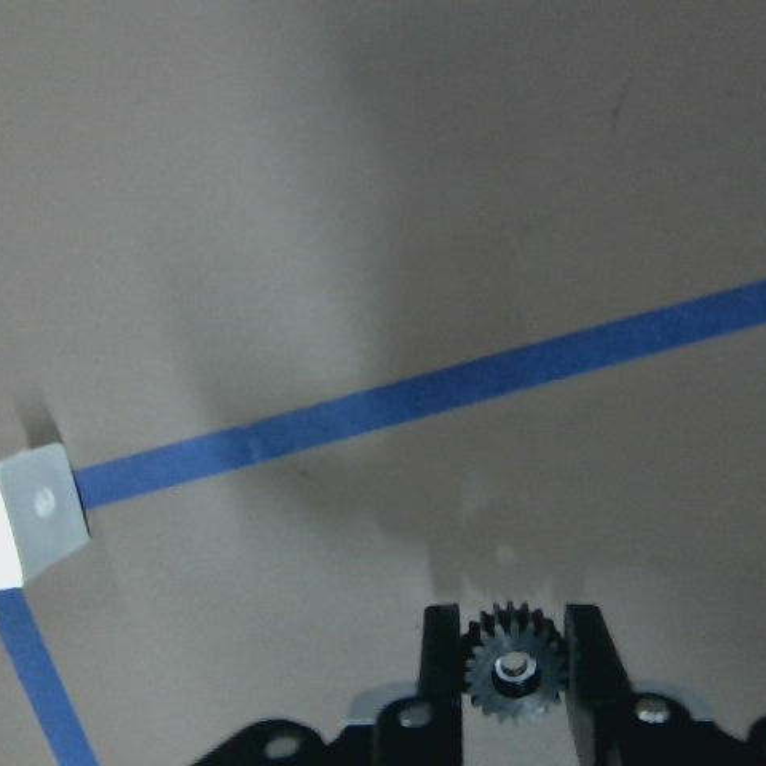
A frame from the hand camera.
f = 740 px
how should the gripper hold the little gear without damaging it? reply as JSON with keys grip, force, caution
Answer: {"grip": "pinch opposite sides of the rim between the two fingers", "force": "light but firm", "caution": "avoid crushing the teeth or letting it twist"}
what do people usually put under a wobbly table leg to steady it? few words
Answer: a folded piece of paper or card
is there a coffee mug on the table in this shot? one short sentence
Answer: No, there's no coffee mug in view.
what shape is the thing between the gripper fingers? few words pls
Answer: round with a toothed edge
